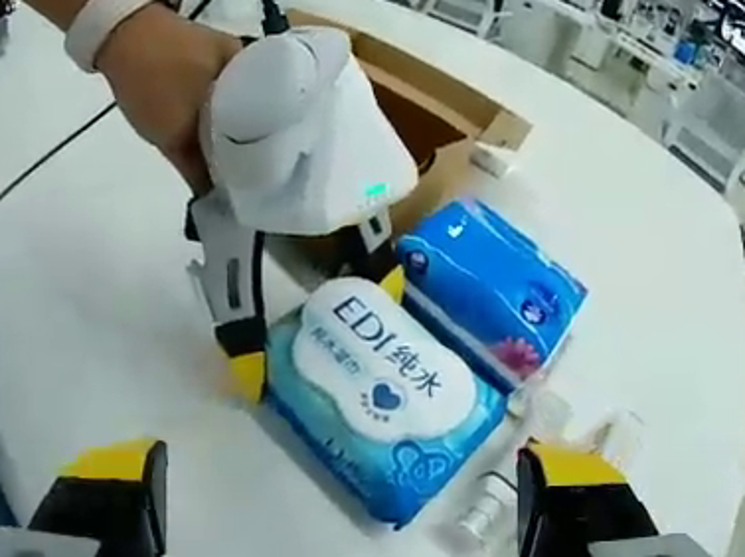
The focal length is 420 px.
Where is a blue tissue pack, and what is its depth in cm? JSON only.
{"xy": [384, 403], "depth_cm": 20.4}
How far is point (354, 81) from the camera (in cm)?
14.4
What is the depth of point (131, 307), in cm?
29.0
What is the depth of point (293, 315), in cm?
24.2
